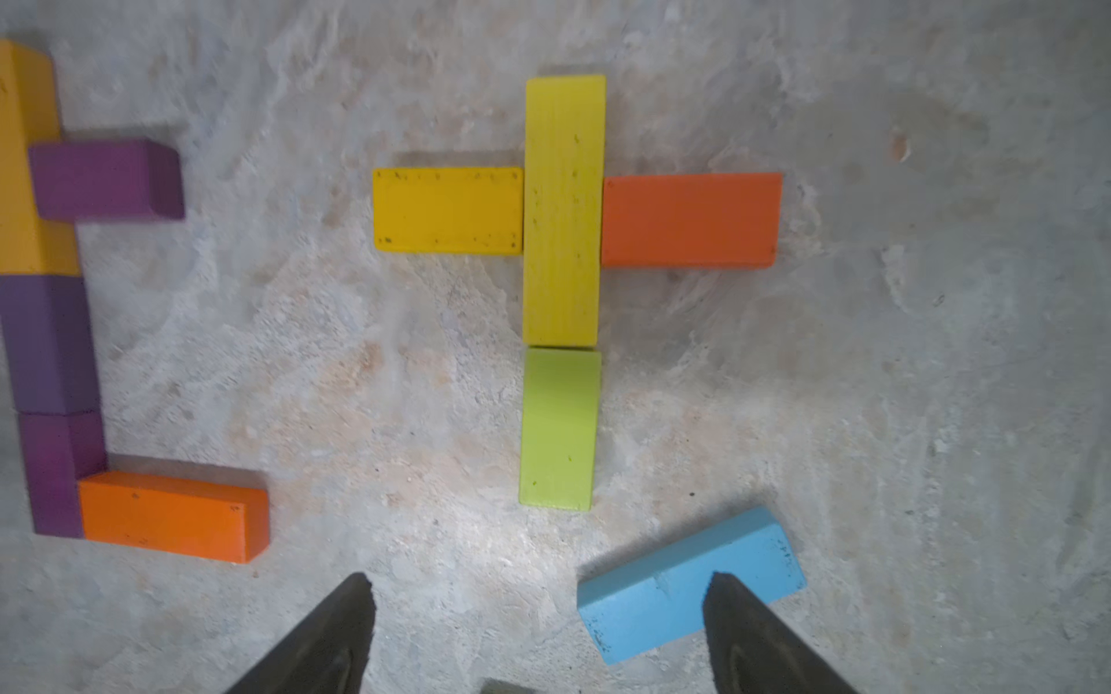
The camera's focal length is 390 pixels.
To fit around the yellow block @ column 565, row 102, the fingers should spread 0.029 metres.
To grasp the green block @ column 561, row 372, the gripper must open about 0.029 metres.
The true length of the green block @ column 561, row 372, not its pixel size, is 0.060 metres.
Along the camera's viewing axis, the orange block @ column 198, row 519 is 0.184 metres out.
